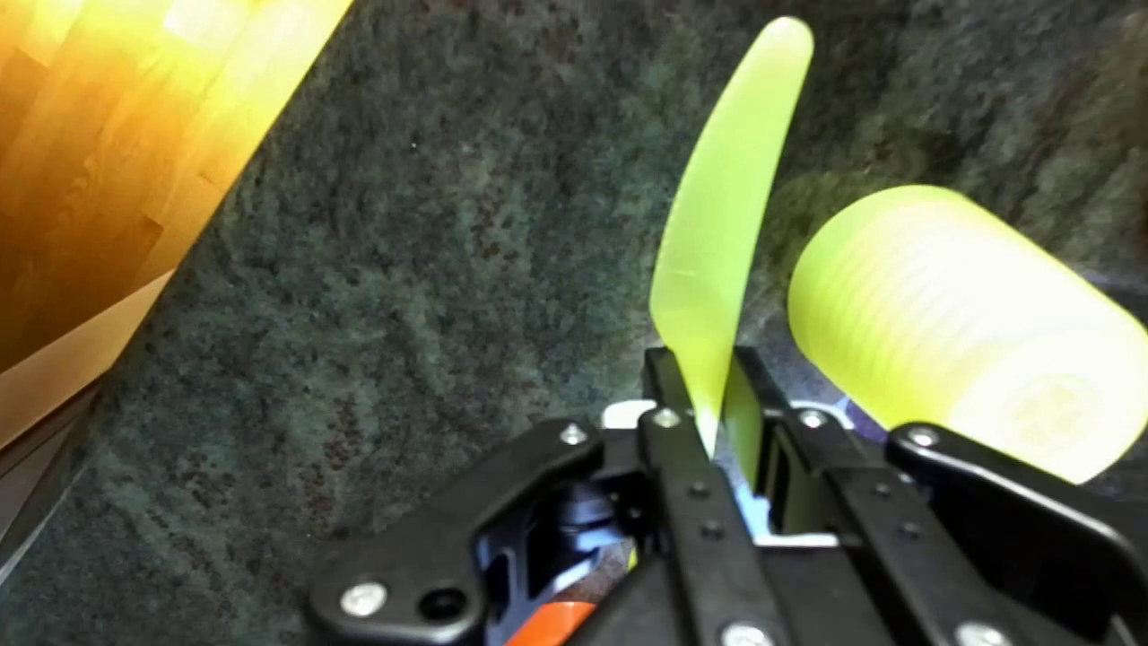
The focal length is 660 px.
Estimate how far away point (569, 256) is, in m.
0.228
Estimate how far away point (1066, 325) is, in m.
0.151
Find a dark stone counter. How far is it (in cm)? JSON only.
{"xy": [404, 268], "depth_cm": 22.8}
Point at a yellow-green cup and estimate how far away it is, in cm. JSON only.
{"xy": [959, 314], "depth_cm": 16.3}
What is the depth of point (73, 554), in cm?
27.6
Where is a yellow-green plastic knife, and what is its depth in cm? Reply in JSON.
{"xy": [721, 206], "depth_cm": 15.2}
